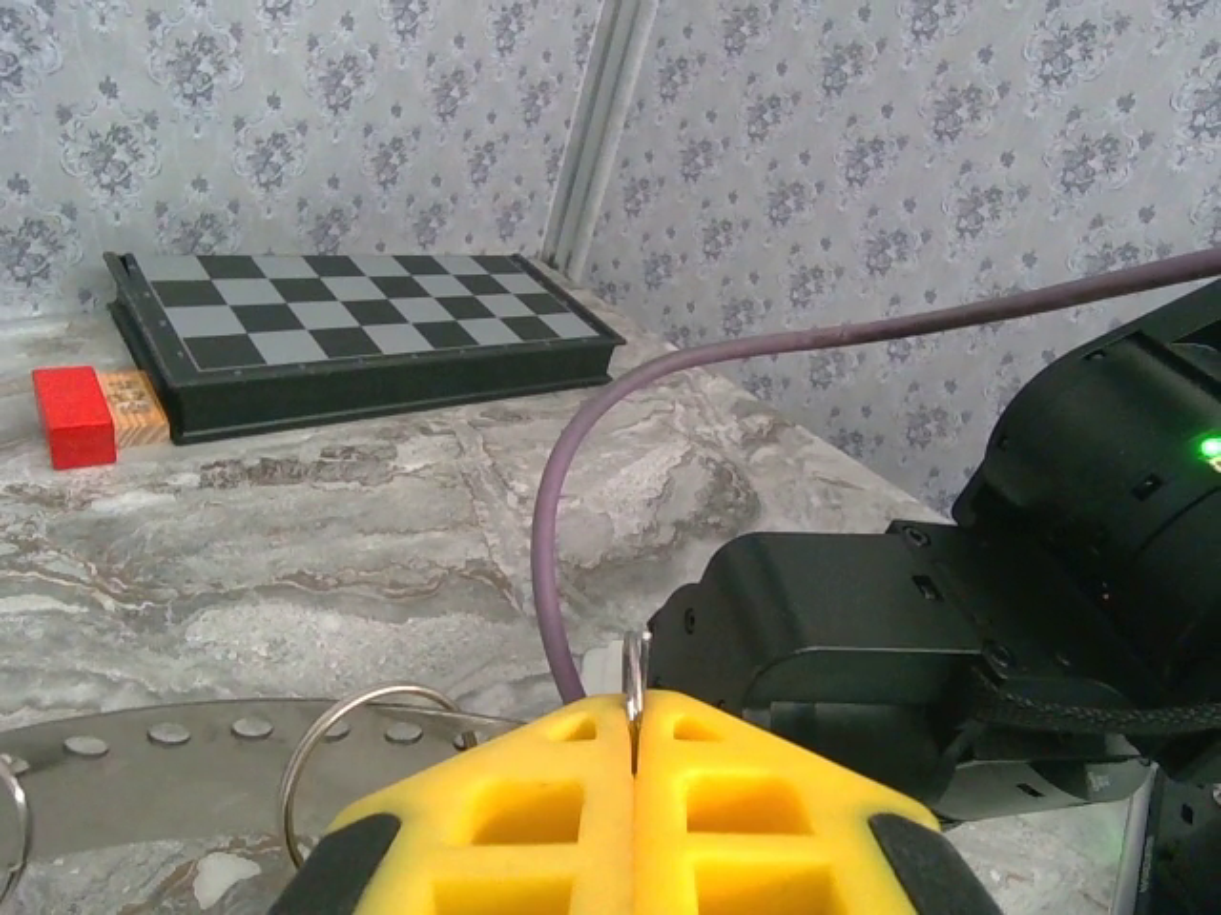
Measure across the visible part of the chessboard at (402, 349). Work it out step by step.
Physical size ≈ 35.7 cm
Edge pixels: (128, 348), (610, 351)
Apparent size = sqrt((610 - 128)^2 + (351 - 348)^2) = 482 px
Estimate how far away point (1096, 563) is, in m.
0.162
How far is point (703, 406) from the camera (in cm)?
69.5
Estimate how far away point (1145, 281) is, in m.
0.191
